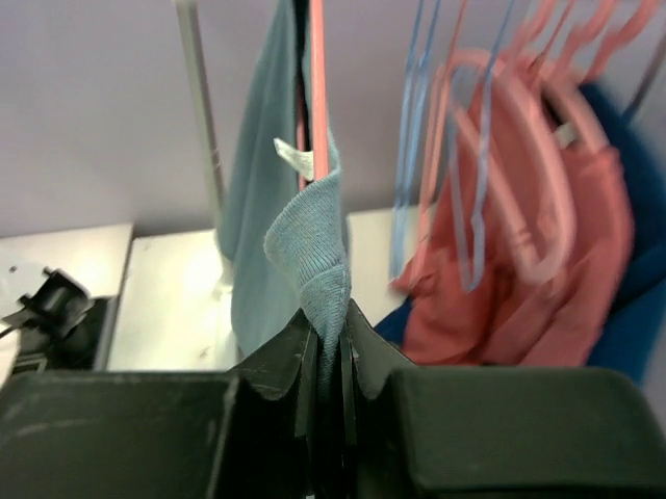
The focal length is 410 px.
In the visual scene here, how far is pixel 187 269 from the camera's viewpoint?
0.741 metres

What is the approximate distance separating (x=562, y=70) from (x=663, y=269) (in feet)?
0.722

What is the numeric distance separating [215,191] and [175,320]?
242 millimetres

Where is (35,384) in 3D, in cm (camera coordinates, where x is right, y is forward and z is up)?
(-2.5, 3.4, -1.1)

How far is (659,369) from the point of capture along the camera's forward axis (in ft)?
1.734

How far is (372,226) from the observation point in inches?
33.03

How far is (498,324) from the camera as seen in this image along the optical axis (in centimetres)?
58.5

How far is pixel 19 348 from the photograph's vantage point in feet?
1.857

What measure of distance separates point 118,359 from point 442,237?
0.564 m

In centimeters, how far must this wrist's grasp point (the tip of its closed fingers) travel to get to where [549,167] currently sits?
29.7

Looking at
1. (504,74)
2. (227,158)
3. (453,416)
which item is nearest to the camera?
(453,416)

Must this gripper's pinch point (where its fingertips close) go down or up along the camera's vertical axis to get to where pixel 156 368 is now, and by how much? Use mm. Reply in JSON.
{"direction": "down", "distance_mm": 157}

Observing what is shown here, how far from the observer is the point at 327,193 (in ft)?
0.378

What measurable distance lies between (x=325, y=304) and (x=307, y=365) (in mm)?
20

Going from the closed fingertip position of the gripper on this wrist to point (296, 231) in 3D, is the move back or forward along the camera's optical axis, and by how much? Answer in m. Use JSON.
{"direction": "back", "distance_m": 0.034}

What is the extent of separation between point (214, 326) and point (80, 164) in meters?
0.372

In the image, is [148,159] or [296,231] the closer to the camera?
[296,231]

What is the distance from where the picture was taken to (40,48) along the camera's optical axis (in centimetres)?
57.1

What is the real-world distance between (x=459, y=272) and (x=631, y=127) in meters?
0.302

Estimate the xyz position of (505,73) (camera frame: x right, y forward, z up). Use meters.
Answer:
(0.180, 0.417, 0.179)

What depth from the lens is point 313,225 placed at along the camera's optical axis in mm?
113

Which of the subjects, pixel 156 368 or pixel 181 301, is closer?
pixel 156 368

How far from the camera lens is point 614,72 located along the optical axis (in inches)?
16.62

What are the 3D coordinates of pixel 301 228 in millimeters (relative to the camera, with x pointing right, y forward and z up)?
(-8, 115, 5)

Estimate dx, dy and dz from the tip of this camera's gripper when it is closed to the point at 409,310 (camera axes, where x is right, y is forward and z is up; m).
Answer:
(0.128, 0.506, -0.079)

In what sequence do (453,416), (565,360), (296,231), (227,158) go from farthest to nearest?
(227,158), (565,360), (296,231), (453,416)

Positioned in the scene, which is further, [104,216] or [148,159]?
[104,216]
